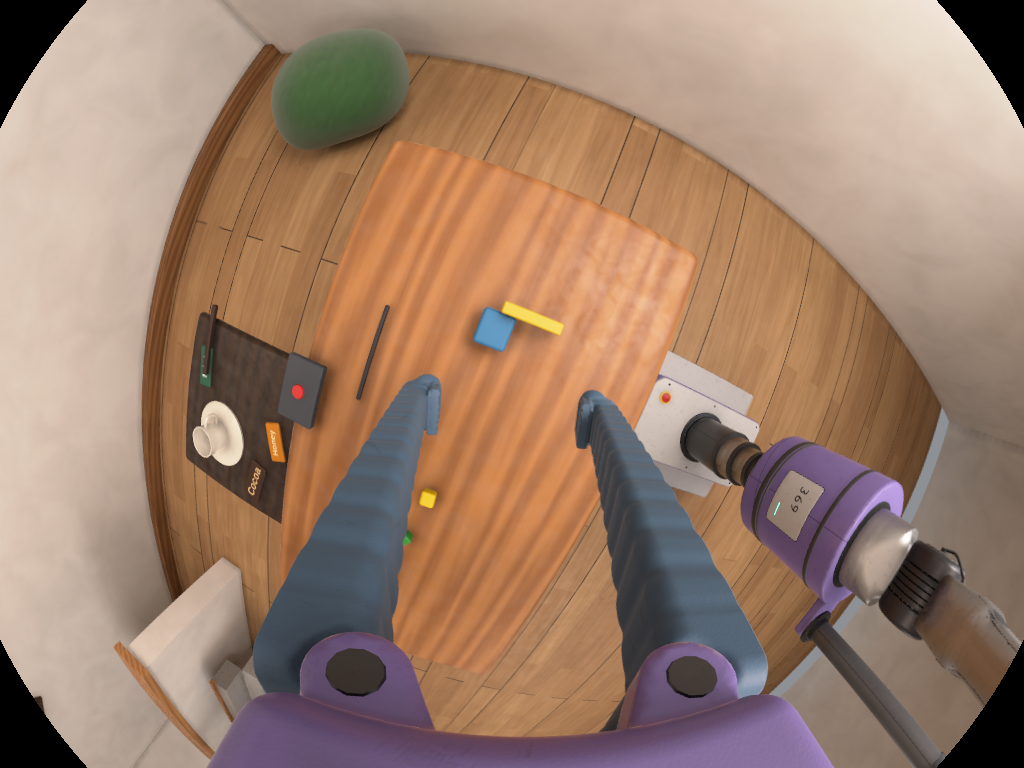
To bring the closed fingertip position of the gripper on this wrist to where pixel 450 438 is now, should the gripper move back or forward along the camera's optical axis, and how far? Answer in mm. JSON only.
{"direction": "forward", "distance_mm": 267}

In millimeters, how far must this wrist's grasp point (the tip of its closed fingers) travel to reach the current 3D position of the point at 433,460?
323

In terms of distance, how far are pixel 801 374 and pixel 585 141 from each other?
157.1 centimetres

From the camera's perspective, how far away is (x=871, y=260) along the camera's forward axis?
1.024 m

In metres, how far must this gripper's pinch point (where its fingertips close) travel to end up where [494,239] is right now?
0.333

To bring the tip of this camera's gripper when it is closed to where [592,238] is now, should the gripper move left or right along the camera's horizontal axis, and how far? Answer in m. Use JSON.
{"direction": "right", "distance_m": 0.134}

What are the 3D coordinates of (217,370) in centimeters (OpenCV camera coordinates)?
(-84.6, -3.9, 73.7)

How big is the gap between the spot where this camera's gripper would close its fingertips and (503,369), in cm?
25.3

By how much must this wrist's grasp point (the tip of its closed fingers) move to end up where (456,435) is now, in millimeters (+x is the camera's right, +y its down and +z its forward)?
(-90, 63, 266)

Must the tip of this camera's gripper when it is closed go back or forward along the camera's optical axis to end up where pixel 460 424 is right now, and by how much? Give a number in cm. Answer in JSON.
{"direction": "forward", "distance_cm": 26.3}

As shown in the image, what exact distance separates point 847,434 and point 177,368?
4.111m

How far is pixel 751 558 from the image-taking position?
1.547m

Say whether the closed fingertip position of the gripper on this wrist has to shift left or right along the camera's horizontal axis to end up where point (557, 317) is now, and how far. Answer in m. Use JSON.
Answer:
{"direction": "right", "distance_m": 0.075}

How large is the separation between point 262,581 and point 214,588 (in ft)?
1.158

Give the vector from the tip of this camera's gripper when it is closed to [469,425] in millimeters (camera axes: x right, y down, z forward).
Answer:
(-68, 46, 263)

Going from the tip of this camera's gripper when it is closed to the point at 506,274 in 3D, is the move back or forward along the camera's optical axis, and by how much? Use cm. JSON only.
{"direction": "forward", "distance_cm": 22.5}

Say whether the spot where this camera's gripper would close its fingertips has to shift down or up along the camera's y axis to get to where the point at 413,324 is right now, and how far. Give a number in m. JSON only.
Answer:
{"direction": "up", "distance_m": 0.119}

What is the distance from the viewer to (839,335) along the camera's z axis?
133.3 cm

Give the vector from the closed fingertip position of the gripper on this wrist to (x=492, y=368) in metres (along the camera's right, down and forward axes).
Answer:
(-0.029, -0.047, 0.248)

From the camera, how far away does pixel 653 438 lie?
116.3cm
